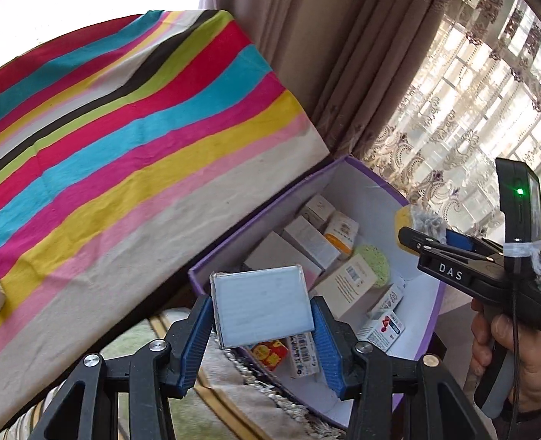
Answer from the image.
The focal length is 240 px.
Depth of the white box at (260,304) from the viewer? Answer in inches. Answer in a sentence.
Looking through the camera, the white box at (260,304) is about 3.9 inches away.
the spot at pixel (90,68) or the spot at pixel (89,296) nearer to camera
Answer in a sentence.
Looking at the spot at pixel (90,68) and the spot at pixel (89,296), what sits nearer the lens is the spot at pixel (89,296).
Between the spot at pixel (333,197) and the spot at pixel (295,288), which is at greater depth? Answer in a sentence.
Measured from the camera, the farther of the spot at pixel (333,197) and the spot at pixel (295,288) is the spot at pixel (333,197).
Where along the depth axis is the spot at pixel (353,285), counting from the camera? Answer in inches. Answer in a sentence.
Seen from the camera, the spot at pixel (353,285) lies at a depth of 11.5 inches.
